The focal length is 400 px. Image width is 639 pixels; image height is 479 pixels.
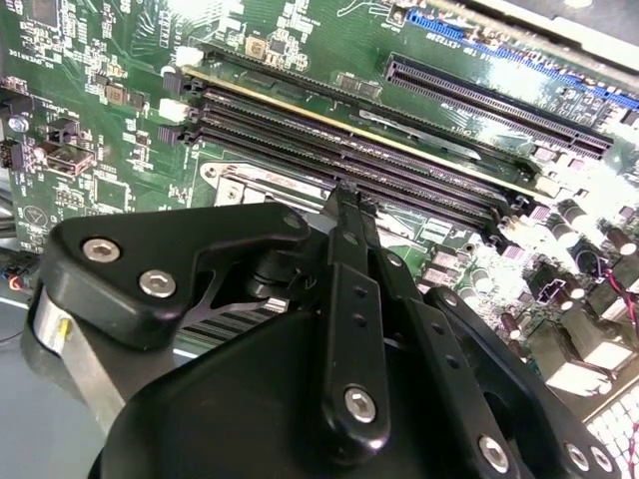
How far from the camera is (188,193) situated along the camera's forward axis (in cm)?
18.7

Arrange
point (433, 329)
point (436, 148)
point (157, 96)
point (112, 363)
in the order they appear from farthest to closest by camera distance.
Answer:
point (157, 96)
point (436, 148)
point (433, 329)
point (112, 363)

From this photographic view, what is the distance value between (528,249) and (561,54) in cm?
12.6

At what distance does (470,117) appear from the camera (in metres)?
0.15

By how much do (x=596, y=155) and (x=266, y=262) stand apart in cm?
13.3

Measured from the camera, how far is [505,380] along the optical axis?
9.5 centimetres

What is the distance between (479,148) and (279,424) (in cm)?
13.4

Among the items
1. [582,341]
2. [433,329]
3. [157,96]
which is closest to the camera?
[433,329]

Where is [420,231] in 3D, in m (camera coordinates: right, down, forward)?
(0.048, -0.003, 0.185)

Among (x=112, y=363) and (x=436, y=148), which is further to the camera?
(x=436, y=148)

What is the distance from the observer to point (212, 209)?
0.323 ft

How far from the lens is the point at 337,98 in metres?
0.15

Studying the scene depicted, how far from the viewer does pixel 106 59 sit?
15.7 centimetres

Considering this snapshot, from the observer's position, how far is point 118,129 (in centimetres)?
17.3

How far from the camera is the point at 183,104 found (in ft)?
0.48

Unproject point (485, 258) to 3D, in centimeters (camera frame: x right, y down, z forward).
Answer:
(8.1, 1.0, 19.0)

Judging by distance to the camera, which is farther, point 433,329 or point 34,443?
point 34,443

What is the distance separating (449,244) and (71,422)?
0.20 metres

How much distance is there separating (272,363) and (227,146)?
0.12 m

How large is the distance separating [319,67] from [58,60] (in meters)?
0.11

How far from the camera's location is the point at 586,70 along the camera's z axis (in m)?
0.08

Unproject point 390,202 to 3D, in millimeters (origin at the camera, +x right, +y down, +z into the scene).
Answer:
(32, -16, 175)
